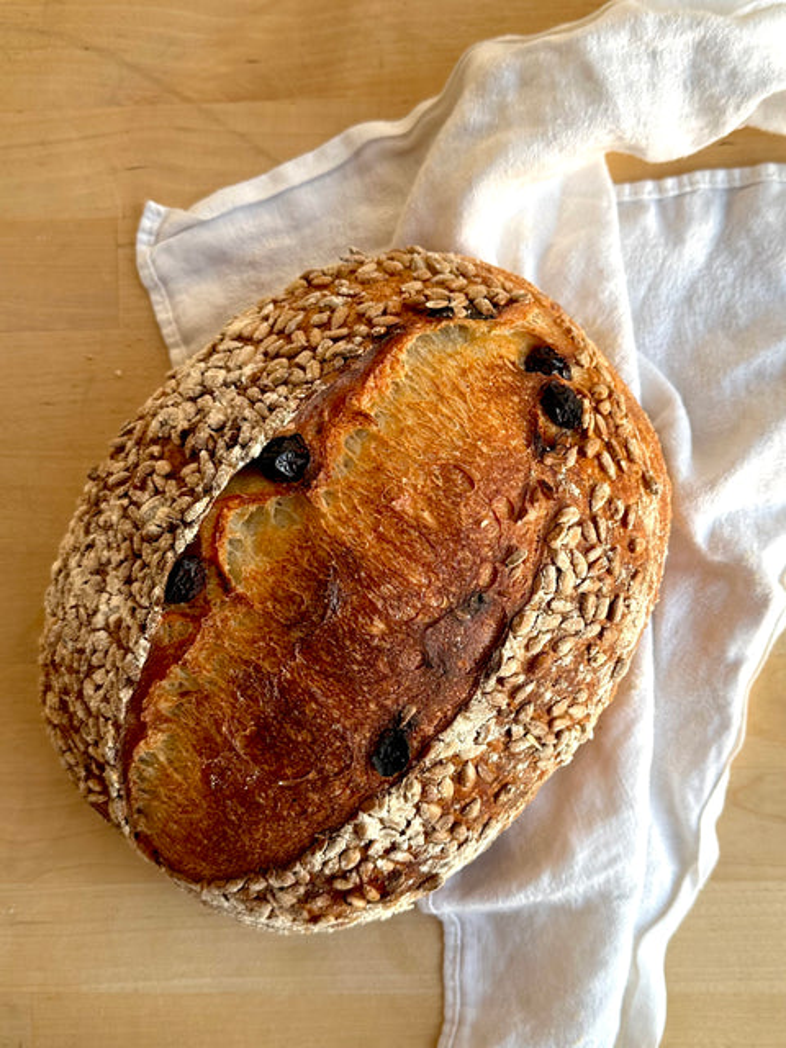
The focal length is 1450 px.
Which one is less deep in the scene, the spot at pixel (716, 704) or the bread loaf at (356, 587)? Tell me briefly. The bread loaf at (356, 587) sits closer.
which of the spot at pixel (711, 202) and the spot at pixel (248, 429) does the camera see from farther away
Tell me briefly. The spot at pixel (711, 202).
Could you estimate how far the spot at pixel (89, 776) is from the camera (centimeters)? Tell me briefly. Depth: 52.0 centimeters.
